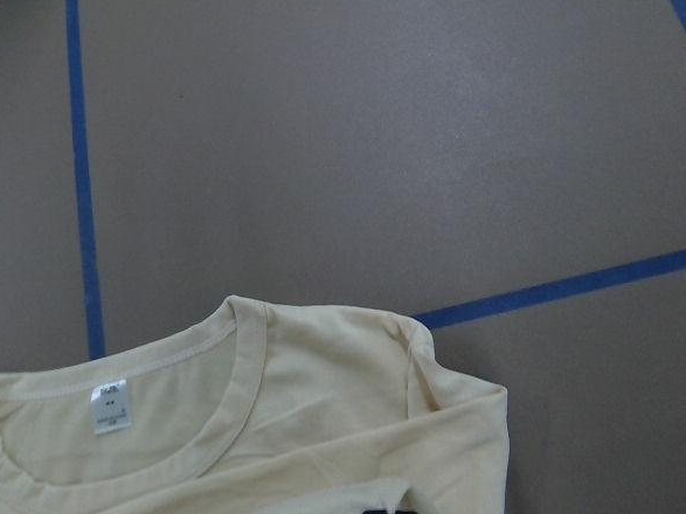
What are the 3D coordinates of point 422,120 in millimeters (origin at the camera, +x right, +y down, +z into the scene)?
(49, -84, 333)

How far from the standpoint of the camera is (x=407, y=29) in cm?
35.3

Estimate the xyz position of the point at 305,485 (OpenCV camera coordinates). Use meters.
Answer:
(-0.019, 0.117, 0.278)

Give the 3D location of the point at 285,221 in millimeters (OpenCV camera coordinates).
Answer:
(-35, -22, 326)

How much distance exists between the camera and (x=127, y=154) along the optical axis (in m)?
0.356

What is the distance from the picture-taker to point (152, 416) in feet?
0.991

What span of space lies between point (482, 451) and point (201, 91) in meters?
0.280

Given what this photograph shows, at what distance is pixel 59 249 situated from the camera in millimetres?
343

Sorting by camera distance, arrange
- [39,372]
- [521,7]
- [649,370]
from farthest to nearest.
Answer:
1. [521,7]
2. [39,372]
3. [649,370]

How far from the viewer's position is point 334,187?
328 mm

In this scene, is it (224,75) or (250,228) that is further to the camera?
(224,75)

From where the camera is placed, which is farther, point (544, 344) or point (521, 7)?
point (521, 7)

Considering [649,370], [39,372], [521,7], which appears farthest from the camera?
[521,7]

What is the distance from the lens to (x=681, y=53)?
32.2 centimetres

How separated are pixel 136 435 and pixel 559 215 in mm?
266

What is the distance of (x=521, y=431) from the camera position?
0.276 metres

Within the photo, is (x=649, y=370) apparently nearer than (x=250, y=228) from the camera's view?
Yes

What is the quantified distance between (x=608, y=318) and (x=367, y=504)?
157mm

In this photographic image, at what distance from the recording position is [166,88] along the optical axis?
367 millimetres

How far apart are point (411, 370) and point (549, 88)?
190 mm

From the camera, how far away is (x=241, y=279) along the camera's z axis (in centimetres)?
32.0

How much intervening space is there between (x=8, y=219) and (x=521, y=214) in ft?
1.066

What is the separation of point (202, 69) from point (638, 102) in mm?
277
